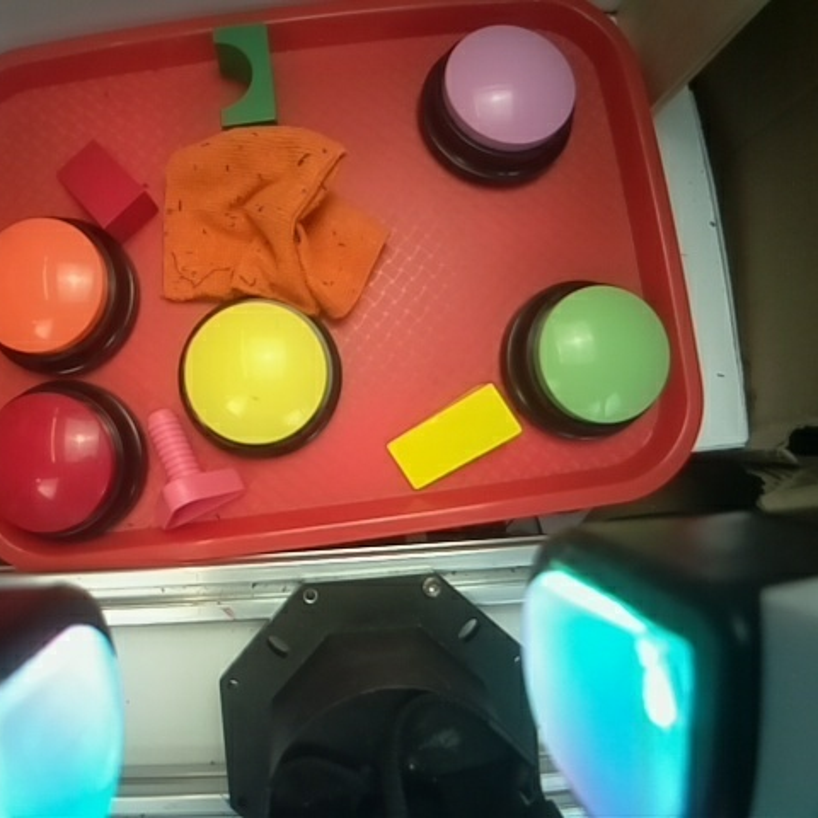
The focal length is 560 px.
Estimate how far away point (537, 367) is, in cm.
28.6
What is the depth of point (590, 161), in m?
0.322
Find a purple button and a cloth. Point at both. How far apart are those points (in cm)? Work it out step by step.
Purple button: at (510, 84), depth ≈ 28.4 cm
Cloth: at (256, 225), depth ≈ 29.2 cm
Gap across the image ≈ 15.2 cm
Depth gap = 29.2 - 28.4 = 0.8 cm
Straight-line distance = sqrt(gap across the image^2 + depth gap^2) = sqrt(15.2^2 + 0.8^2) = 15.2 cm
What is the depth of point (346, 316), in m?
0.311
